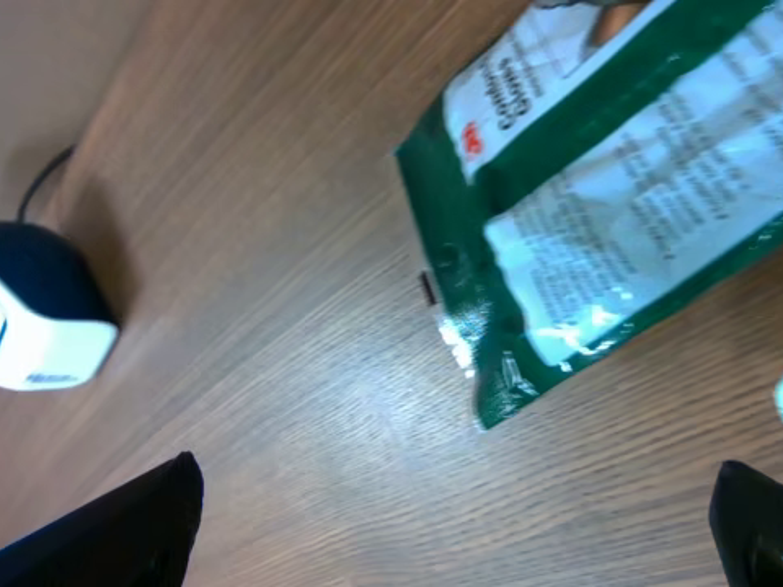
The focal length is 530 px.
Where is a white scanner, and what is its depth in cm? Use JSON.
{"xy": [28, 325], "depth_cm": 35.3}
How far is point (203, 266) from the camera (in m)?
0.336
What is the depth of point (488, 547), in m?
0.240
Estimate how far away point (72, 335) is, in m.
0.376
